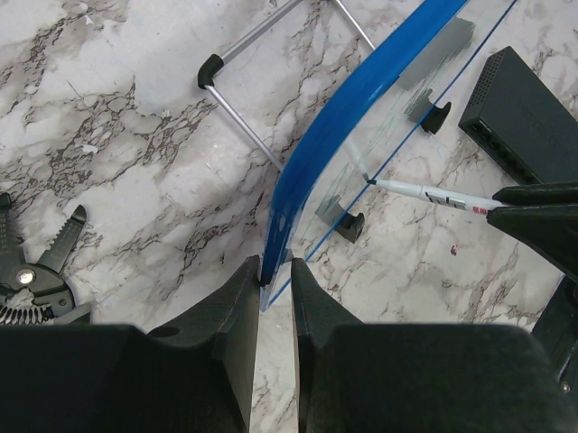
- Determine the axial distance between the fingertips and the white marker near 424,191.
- 7.8 cm.
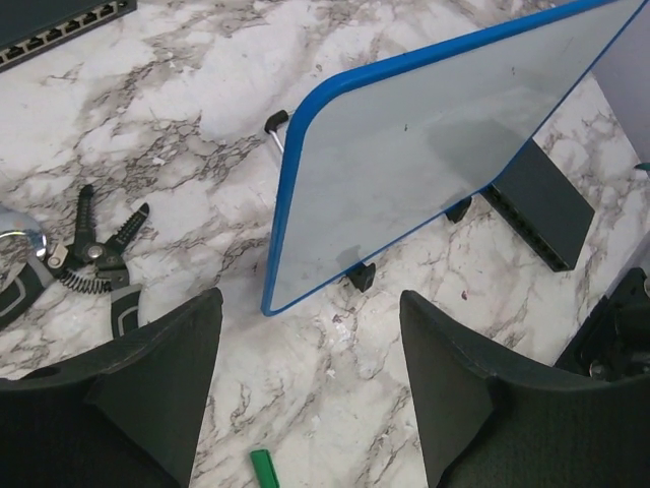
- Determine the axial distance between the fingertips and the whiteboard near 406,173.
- 11.6 cm.
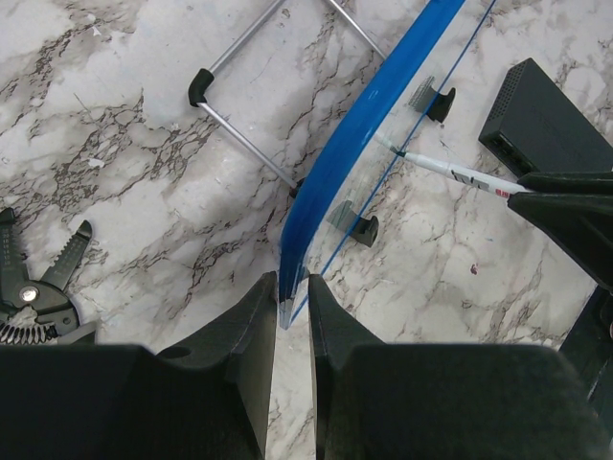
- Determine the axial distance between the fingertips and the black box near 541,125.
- 23.6 cm.
